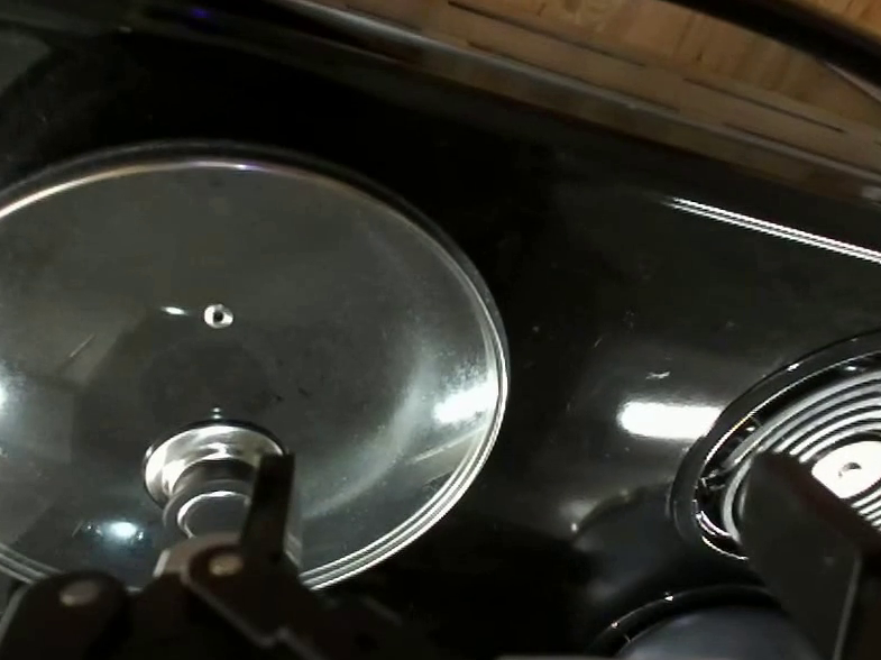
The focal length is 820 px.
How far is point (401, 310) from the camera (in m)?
0.348
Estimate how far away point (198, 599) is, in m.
0.112
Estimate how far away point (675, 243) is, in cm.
43.6
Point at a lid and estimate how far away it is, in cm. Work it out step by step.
Pixel: (195, 310)
Opposite edges: (192, 144), (195, 533)
Apparent size = √((195 − 192)² + (533 − 144)²) = 389 px
Actual size ≈ 15.0 cm
Depth = focal length × actual size / apparent size = 820 × 15.0 / 389 = 31.6 cm
